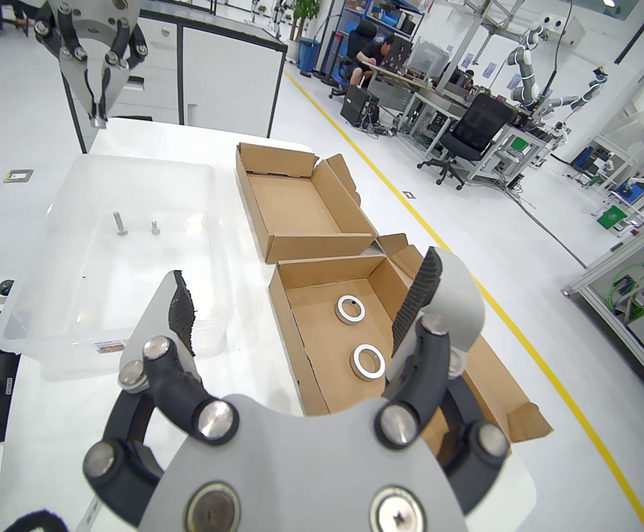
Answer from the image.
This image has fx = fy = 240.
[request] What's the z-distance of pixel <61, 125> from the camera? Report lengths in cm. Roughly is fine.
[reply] 166 cm
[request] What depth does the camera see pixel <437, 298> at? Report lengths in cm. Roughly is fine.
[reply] 8 cm
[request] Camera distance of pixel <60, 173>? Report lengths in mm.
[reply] 1358 mm
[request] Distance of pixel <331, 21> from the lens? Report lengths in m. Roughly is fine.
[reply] 4.12 m
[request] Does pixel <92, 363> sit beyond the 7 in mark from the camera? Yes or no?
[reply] yes
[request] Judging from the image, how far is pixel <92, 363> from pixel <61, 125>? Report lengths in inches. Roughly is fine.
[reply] 93 in
